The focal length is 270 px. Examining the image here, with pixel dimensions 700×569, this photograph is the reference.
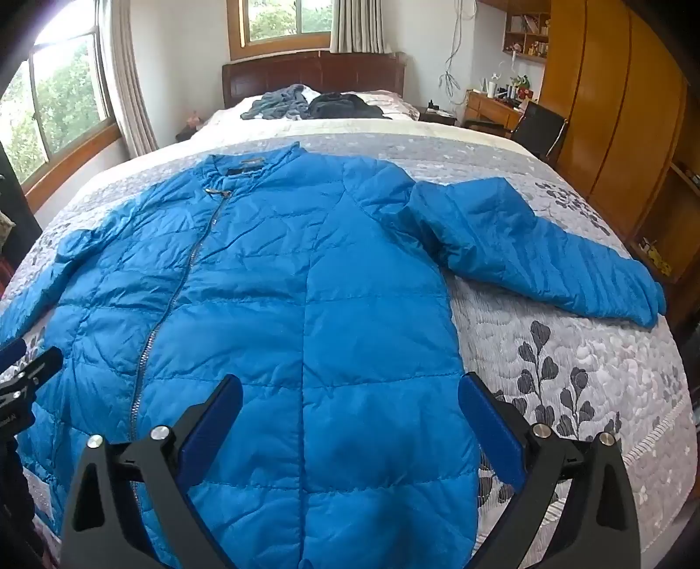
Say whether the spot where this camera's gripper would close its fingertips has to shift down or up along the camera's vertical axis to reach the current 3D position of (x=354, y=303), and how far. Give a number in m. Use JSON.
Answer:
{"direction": "up", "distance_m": 0.034}

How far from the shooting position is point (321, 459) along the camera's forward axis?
12.4 cm

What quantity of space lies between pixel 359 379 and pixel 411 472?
6.2 centimetres

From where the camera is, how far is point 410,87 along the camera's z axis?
2.045 meters

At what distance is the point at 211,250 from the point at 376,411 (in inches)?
8.43

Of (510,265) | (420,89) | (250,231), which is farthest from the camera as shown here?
(420,89)

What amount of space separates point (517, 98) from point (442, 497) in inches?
125.75

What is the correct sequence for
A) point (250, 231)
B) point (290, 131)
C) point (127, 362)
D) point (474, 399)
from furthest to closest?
point (290, 131) > point (250, 231) > point (127, 362) > point (474, 399)

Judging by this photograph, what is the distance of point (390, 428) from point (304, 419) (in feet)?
0.156

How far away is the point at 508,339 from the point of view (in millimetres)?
190

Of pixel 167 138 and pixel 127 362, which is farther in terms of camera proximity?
pixel 167 138

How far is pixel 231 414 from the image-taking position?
95mm

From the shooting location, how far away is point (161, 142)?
1.680 meters

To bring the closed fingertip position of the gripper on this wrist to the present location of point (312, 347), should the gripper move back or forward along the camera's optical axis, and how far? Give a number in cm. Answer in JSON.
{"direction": "forward", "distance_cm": 3.8}

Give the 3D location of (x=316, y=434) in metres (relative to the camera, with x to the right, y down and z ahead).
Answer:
(-0.019, 0.073, 0.132)

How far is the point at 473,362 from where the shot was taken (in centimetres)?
18.0

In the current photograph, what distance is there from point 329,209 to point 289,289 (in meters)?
0.112

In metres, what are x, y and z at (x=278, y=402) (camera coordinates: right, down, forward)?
(-0.041, 0.059, 0.142)

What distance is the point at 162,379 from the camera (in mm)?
145

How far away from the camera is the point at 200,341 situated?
0.165 meters

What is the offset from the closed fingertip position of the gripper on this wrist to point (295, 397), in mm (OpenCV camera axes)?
(-33, 19, 16)

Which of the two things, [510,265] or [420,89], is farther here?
[420,89]

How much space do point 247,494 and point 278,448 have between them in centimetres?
3.3

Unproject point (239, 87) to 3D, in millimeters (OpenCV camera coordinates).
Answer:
(-1092, -2089, 1880)

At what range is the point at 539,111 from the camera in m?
1.112

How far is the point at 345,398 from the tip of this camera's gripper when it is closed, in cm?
2.6

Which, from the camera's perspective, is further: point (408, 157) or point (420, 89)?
point (420, 89)
